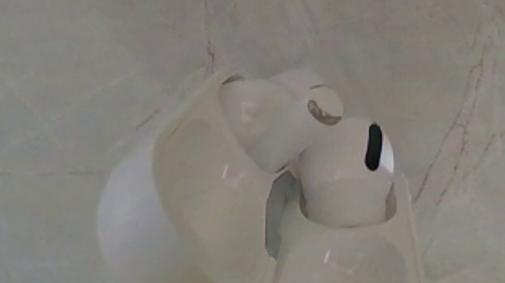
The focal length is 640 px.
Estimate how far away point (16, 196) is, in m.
0.130
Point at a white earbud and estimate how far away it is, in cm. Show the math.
Location: (345, 170)
Edges: (298, 173), (392, 173)
Size in pixels = 392 - 298 = 94 px
Actual size ≈ 1.4 cm
Depth = focal length × actual size / size in pixels = 640 × 1.4 / 94 = 9.5 cm
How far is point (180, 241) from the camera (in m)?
0.061
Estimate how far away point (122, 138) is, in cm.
13.1
